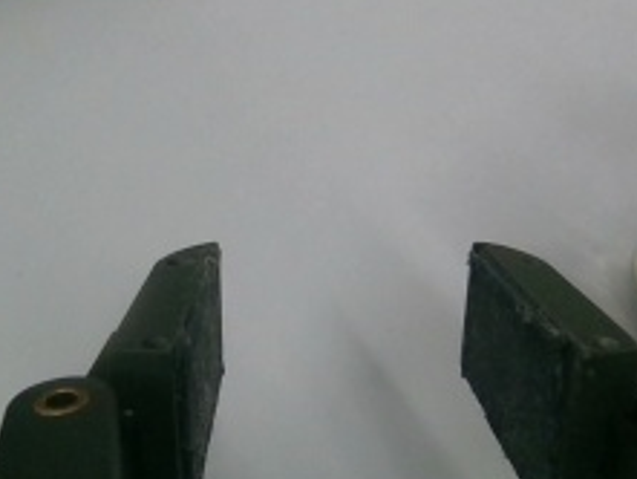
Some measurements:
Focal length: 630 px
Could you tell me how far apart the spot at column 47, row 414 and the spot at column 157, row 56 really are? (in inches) about 8.0 inches
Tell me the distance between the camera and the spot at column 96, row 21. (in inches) about 10.3 inches
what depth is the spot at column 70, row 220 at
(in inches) about 8.2 inches
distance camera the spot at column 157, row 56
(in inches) about 9.5 inches
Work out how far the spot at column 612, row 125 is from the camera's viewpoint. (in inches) about 7.2 inches
